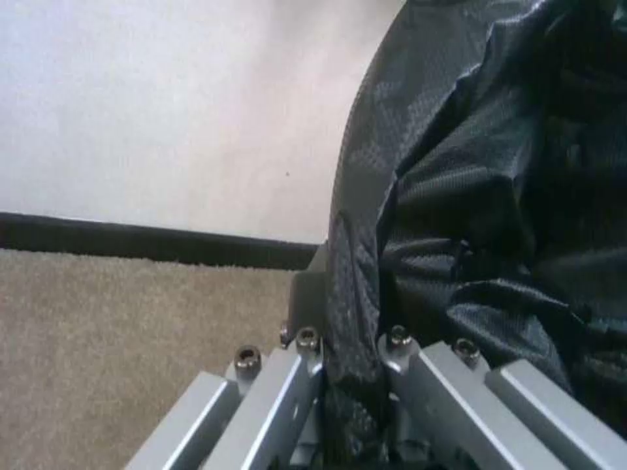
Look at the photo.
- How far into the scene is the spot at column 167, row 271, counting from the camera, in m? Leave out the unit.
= 0.556
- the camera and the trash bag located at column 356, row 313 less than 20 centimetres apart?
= Yep.
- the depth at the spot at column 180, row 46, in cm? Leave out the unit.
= 37.2
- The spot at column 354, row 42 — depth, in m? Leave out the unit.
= 0.406
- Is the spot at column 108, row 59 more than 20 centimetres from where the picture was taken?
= Yep.
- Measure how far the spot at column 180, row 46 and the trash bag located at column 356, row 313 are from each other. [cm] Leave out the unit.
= 37.1
